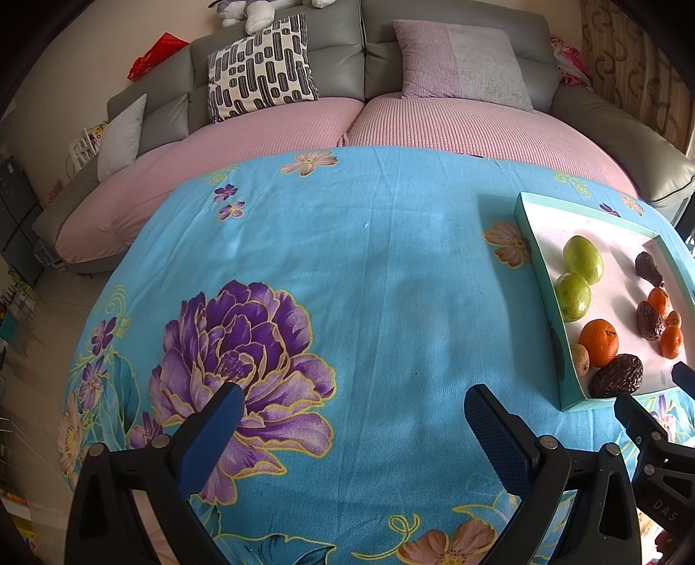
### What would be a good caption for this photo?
Robot grippers reach over a flowery cloth in a living room.

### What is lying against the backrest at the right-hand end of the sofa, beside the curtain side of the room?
It is a cushion in pale purple and grey.

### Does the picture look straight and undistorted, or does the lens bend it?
The wide-angle lens visibly bends the scene, with dark curved corners at the top.

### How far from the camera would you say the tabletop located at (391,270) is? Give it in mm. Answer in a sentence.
It's roughly 230 millimeters from the lens.

